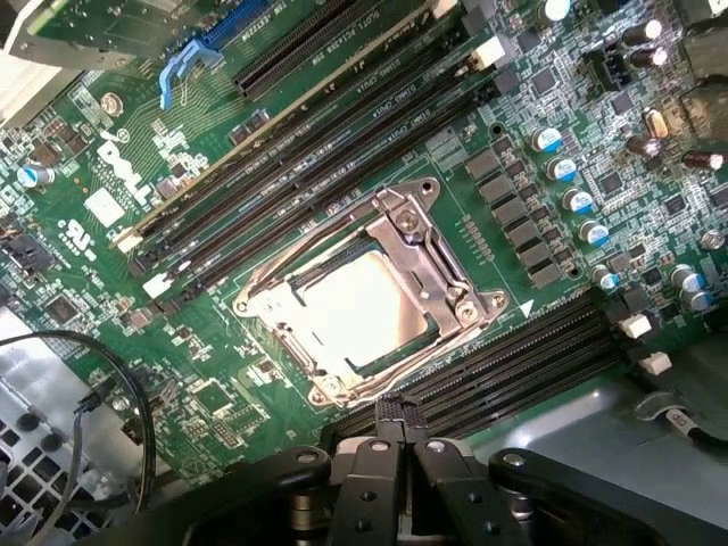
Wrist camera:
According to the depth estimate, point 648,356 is 17 centimetres from the camera.
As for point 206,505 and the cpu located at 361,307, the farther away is the cpu located at 361,307.
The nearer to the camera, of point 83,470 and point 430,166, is point 430,166.
